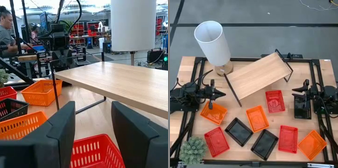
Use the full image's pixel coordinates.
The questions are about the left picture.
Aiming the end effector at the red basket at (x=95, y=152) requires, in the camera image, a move down.
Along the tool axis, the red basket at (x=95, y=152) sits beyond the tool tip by 128 mm.
